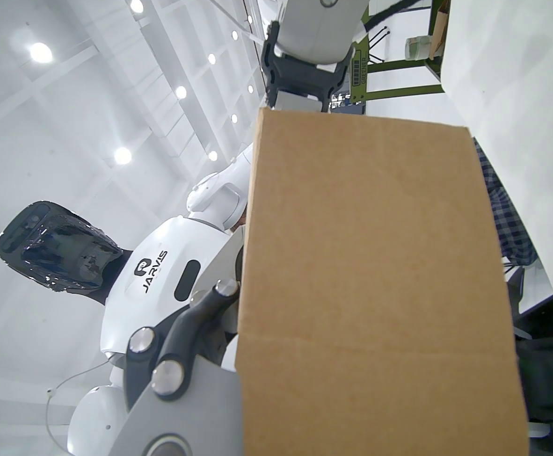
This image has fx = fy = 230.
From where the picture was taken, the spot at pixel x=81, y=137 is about 3.2 m away.
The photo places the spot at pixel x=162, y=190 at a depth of 4.4 m.
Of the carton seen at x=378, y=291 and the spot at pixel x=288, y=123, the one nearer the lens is the carton seen at x=378, y=291.
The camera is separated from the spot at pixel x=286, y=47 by 0.1 m.
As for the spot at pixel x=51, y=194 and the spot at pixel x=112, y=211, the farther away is the spot at pixel x=112, y=211.
